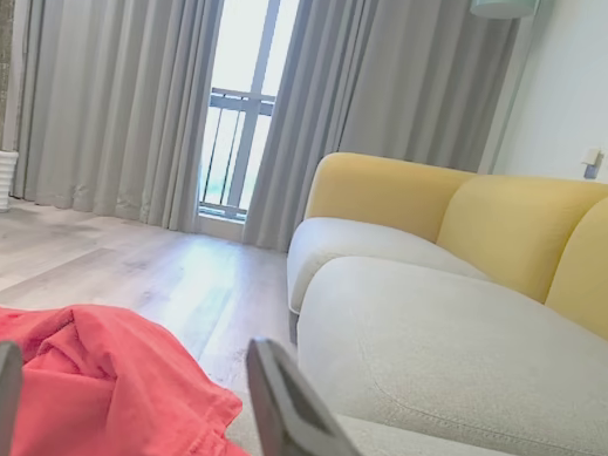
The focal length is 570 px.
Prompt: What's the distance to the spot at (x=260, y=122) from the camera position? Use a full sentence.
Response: Seen from the camera, the spot at (x=260, y=122) lies at a depth of 3.97 m.

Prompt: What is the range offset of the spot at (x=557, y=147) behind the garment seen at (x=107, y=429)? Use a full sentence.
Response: The distance from the camera to the spot at (x=557, y=147) exceeds that to the garment seen at (x=107, y=429) by 2.59 m.

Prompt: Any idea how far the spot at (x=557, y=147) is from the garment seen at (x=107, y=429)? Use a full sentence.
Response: A string stretched from the spot at (x=557, y=147) to the garment seen at (x=107, y=429) would measure 2.85 m.

